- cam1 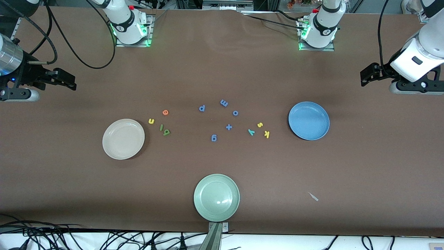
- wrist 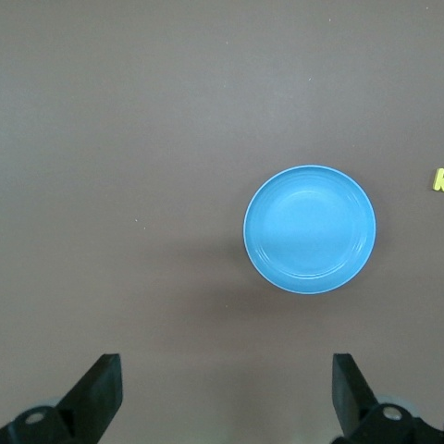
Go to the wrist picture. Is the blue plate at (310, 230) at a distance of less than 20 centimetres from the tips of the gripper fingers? Nope.
